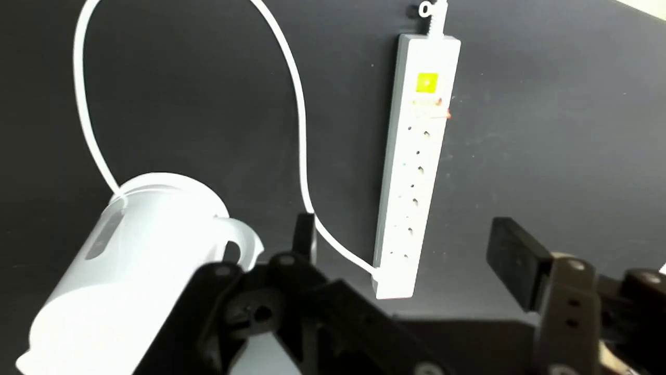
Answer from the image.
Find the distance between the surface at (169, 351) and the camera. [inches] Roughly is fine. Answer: Roughly 3 in.
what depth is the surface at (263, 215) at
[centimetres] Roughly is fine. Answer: Roughly 47 cm.
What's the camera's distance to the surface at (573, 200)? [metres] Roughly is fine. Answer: Roughly 0.51 m.
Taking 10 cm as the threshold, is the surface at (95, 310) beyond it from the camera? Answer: Yep.
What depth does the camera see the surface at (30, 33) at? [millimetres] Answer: Roughly 346 mm.
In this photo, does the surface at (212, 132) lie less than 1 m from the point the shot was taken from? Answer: Yep.
